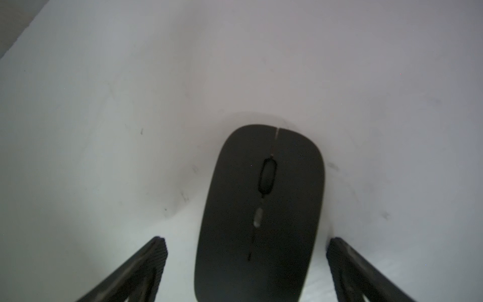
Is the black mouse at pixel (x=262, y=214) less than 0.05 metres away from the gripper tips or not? Yes
